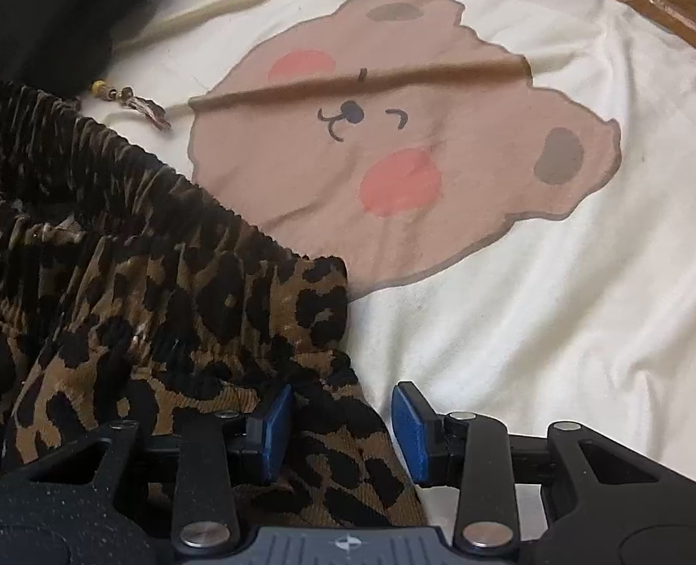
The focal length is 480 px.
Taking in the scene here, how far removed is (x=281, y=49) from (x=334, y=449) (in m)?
0.238

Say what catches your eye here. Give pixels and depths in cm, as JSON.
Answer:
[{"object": "cream quilt", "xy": [581, 295], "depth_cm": 16.5}, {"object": "brown cartoon bear", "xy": [389, 153], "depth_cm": 21.4}]

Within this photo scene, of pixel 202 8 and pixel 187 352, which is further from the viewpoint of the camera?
pixel 202 8

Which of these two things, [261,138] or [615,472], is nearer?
[615,472]

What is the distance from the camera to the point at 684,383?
0.141 meters

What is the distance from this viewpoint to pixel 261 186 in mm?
217

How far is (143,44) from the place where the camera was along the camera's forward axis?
319mm

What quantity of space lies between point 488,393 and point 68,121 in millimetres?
203

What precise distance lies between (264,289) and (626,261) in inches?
5.42

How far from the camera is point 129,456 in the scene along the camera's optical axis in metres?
0.073

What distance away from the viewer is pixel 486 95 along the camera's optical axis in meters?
0.223

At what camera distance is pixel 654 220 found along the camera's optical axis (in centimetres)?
17.4

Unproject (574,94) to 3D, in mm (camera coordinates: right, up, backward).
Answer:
(116, 96, -214)

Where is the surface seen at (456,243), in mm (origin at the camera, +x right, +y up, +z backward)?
(42, 15, -185)

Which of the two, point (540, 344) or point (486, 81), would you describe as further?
point (486, 81)

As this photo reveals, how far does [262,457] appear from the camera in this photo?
0.299 feet

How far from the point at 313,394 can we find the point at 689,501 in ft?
0.356

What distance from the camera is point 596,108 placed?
0.680ft
